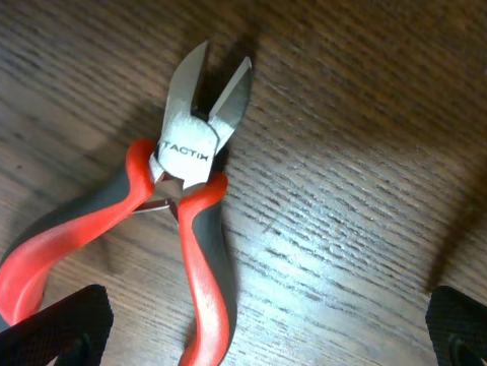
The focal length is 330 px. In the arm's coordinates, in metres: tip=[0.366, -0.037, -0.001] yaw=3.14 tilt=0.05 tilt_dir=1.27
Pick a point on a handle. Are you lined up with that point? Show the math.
Handle: at (72, 225)
Going straight down, the gripper lands at: (266, 280)
Gap right in the picture ≈ -0.048 m
Gap up in the picture ≈ 0.026 m
Picture right, in the arm's axes = (cos(yaw), sin(yaw)) = (cos(3.14), sin(3.14)) = (-1.000, 0.002)
Picture up, in the arm's axes = (-sin(yaw), cos(yaw)) = (-0.002, -1.000)
Move = gap right × picture right + gap up × picture up = -0.048 × (-1.000, 0.002) + 0.026 × (-0.002, -1.000) = (0.048, -0.026) m
Goal = tip + move = (0.366, -0.037) + (0.048, -0.026) = (0.414, -0.063) m
Distance to move = √(0.048² + (-0.026)²) = 0.055 m
Lined up (within 0.02 m)? 0.055 ≥ 0.02, so no
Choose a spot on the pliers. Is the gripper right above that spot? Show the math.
Pliers: at (176, 161)
Going straight down, the gripper lands at: (266, 280)
Gap right in the picture ≈ -0.020 m
Gap up in the picture ≈ 0.044 m
Picture right, in the arm's axes = (cos(yaw), sin(yaw)) = (cos(3.14), sin(3.14)) = (-1.000, 0.002)
Picture up, in the arm's axes = (-sin(yaw), cos(yaw)) = (-0.002, -1.000)
Move = gap right × picture right + gap up × picture up = -0.020 × (-1.000, 0.002) + 0.044 × (-0.002, -1.000) = (0.020, -0.044) m
Goal = tip + move = (0.366, -0.037) + (0.020, -0.044) = (0.386, -0.081) m
Distance to move = √(0.020² + (-0.044)²) = 0.048 m
Lined up (within 0.02 m)? 0.048 ≥ 0.02, so no
